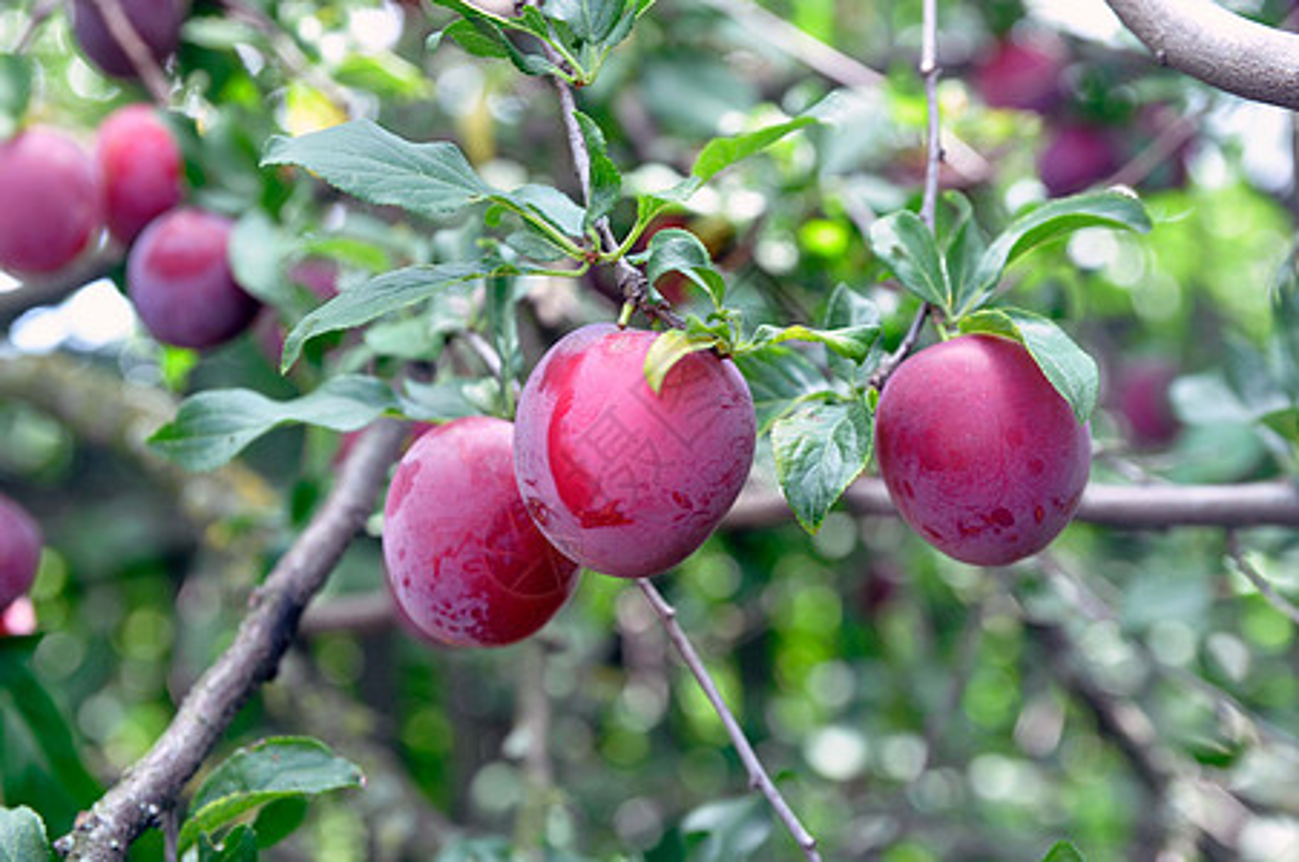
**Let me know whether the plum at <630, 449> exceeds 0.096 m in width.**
Nope

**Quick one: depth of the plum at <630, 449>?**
0.290 m

